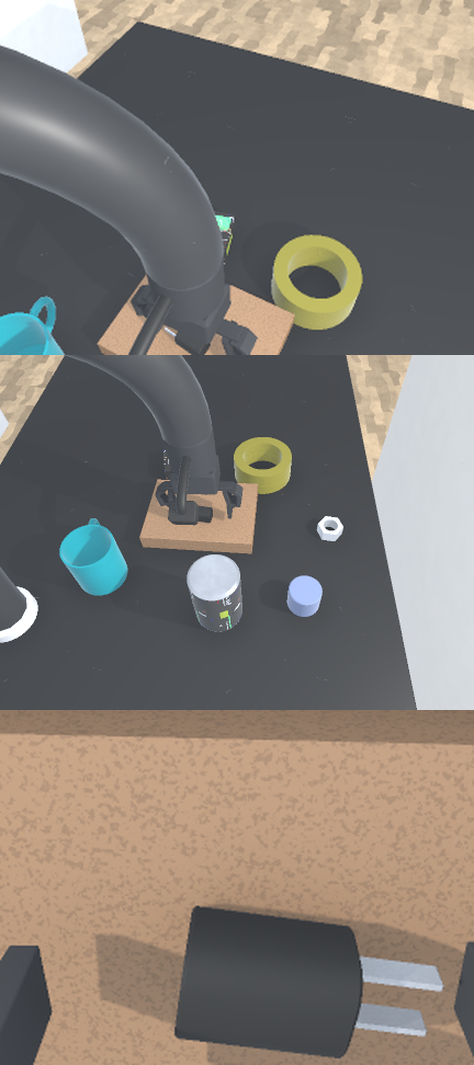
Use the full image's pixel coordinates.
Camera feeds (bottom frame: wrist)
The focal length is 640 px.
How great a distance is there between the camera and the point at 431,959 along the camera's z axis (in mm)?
150

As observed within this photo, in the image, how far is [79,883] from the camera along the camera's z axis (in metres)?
0.14

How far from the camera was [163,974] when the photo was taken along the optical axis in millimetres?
155

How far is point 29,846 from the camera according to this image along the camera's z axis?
5.39 inches

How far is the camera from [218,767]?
126mm
